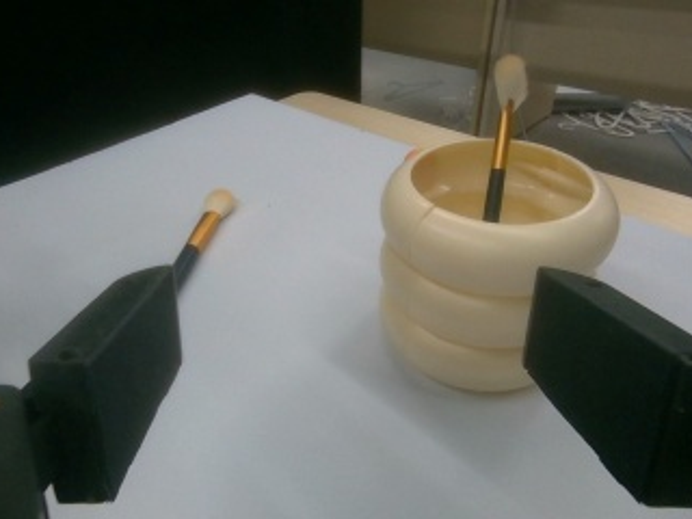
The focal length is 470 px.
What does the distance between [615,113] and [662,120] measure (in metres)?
0.176

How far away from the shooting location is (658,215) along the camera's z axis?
1.328 ft

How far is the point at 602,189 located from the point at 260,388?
0.189 metres

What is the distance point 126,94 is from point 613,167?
1639 millimetres

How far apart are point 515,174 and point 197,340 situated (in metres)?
0.203

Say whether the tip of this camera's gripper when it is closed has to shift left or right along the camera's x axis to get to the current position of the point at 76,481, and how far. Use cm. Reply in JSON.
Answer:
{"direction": "left", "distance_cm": 3.9}

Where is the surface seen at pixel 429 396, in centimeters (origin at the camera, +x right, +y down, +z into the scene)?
(4.2, 7.1, 24.5)

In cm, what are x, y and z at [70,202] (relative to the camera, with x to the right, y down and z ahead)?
(-25.3, -5.2, 41.0)

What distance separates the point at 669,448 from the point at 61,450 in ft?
0.285

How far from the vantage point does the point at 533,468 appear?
215 millimetres

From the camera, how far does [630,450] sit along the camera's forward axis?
7.6 centimetres

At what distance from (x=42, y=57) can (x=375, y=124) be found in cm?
71.2

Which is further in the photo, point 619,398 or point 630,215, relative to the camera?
point 630,215

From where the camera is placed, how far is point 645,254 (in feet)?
1.094

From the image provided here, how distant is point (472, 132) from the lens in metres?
1.802

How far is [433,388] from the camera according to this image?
9.81 inches

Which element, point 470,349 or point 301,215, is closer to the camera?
point 470,349

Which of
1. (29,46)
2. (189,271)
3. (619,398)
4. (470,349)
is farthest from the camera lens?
(29,46)

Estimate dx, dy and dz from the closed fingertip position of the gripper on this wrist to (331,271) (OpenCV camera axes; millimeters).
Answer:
(-10, 2, 214)

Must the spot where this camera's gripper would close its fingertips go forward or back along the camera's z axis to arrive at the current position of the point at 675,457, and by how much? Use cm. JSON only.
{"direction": "back", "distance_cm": 4.2}

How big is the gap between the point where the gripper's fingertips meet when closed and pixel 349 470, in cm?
13.6

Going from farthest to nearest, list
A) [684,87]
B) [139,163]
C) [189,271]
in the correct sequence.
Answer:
[684,87], [139,163], [189,271]

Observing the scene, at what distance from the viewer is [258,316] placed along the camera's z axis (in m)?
0.294

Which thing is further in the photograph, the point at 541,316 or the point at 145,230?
the point at 145,230

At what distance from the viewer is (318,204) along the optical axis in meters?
0.397

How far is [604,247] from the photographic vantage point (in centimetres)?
19.8

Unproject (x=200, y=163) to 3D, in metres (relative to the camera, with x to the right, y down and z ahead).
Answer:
(-0.147, -0.097, 0.463)
